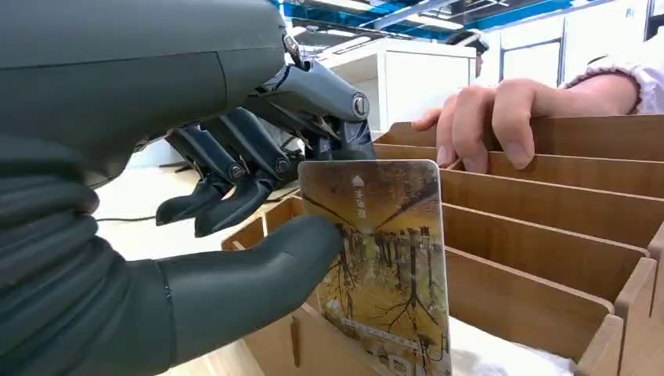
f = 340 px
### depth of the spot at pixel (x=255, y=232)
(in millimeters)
About 260 mm.

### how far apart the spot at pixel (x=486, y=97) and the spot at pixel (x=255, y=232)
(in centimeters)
About 18.2 cm.

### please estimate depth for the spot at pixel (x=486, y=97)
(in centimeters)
About 19.2 cm.

